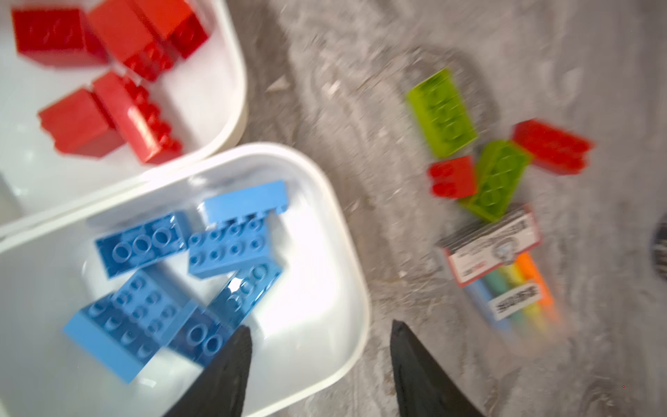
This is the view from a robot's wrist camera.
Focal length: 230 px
If the aim is to nudge the blue brick at pixel (154, 239) so it ends up further from the lime green plastic brick at pixel (434, 99), should the gripper contact the blue brick at pixel (154, 239) on its right or left side from the camera's perspective?
Right

If I put my fingers on the right side of the lime green plastic brick at pixel (434, 99), from the camera's view, are they between the lime green plastic brick at pixel (434, 99) and the blue brick at pixel (154, 239)?
No

